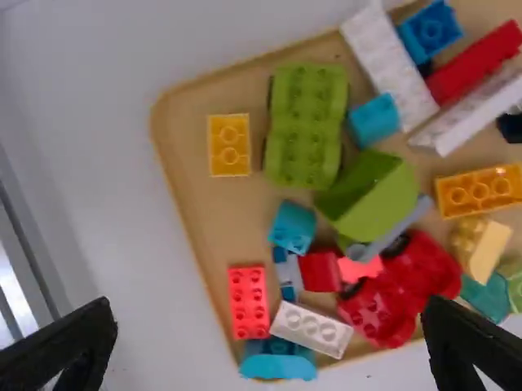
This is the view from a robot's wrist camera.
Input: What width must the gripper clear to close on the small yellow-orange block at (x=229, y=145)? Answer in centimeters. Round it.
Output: I'd estimate 3 centimeters.
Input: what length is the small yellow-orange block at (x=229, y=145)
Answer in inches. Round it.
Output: I'd put the small yellow-orange block at (x=229, y=145) at 2 inches.
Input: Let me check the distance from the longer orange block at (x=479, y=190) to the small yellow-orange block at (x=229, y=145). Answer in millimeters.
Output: Looks like 195 millimeters.
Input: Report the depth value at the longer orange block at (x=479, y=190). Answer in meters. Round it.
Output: I'd estimate 0.24 meters.
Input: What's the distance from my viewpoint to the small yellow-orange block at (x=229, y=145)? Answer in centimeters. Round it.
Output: 25 centimeters, roughly.
